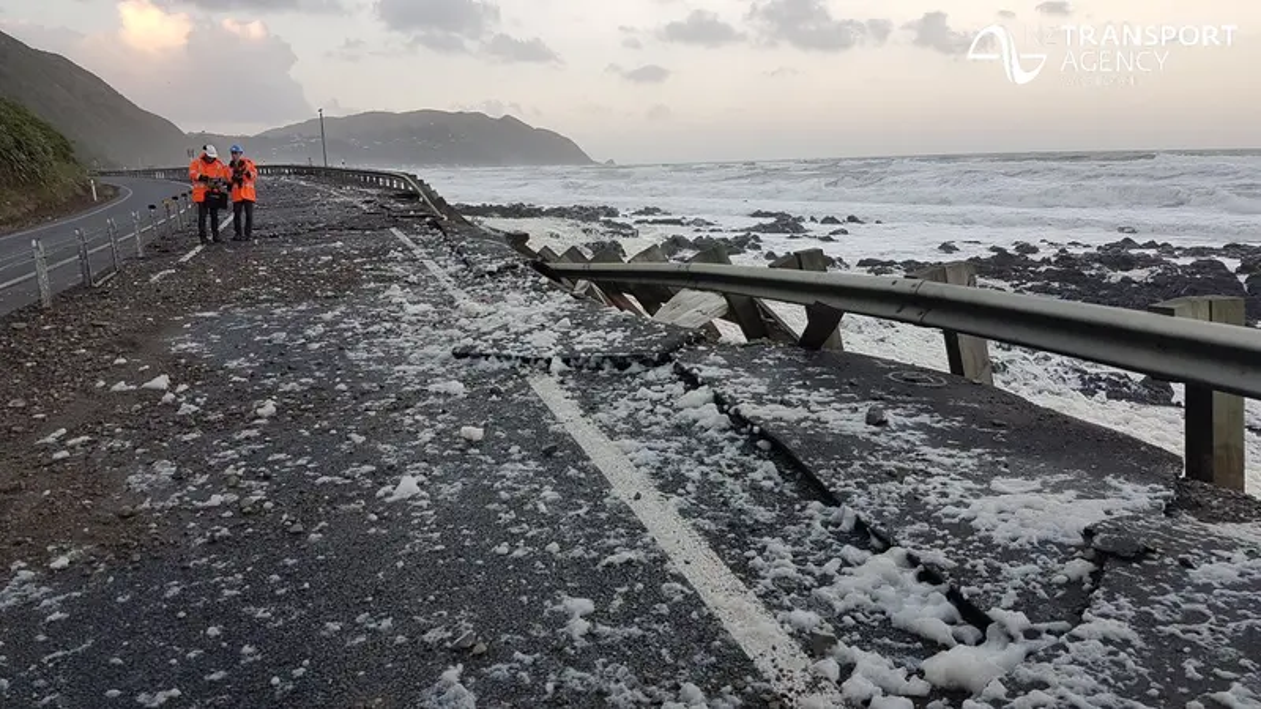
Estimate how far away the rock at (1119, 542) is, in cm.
239.8
